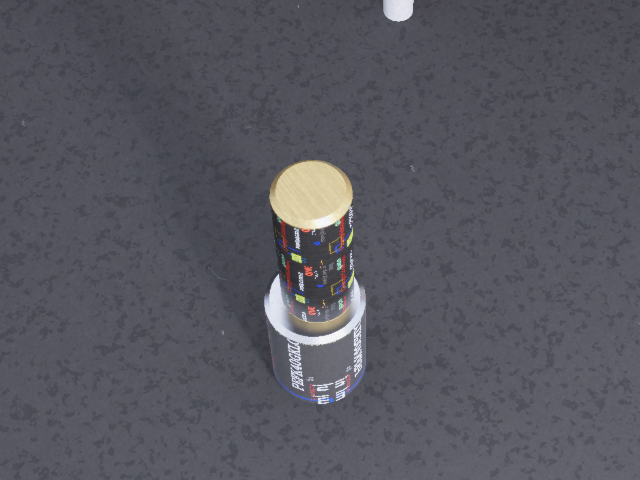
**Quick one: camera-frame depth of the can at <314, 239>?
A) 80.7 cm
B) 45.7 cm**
A)

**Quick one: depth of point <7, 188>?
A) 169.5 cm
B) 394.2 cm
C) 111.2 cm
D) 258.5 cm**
C)

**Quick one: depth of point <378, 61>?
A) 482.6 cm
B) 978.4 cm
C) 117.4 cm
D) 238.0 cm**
C)

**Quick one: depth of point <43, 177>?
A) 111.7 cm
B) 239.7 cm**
A)

